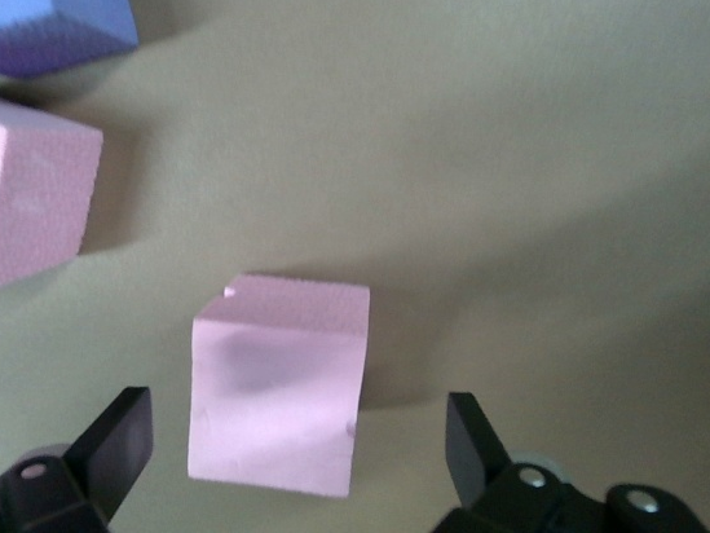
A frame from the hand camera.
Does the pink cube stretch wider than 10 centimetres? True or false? false
